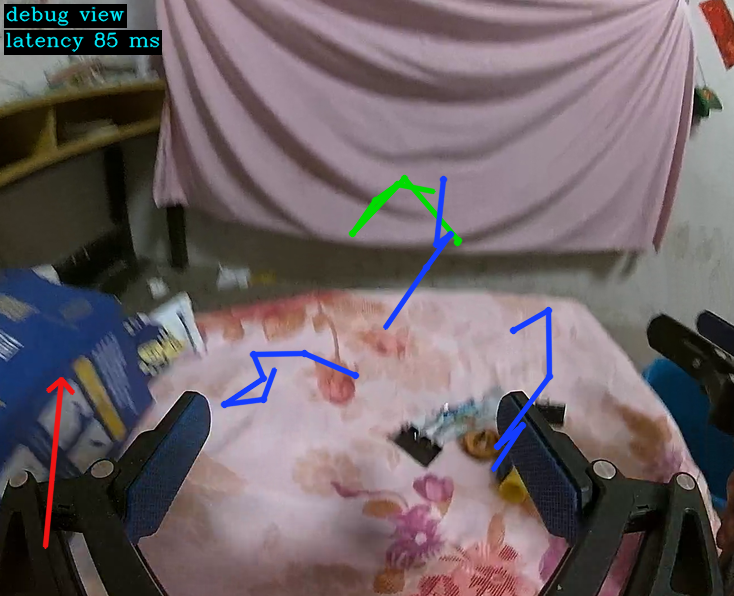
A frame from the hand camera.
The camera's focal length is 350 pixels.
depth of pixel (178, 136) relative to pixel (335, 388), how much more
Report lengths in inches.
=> 24.6
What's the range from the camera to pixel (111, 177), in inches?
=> 38.7
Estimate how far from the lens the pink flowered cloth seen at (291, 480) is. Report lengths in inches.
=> 5.7
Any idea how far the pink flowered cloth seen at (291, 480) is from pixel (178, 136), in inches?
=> 40.9
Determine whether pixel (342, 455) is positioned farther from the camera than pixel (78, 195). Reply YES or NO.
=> NO
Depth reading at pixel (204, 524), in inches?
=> 4.5
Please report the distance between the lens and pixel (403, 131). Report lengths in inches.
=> 35.2
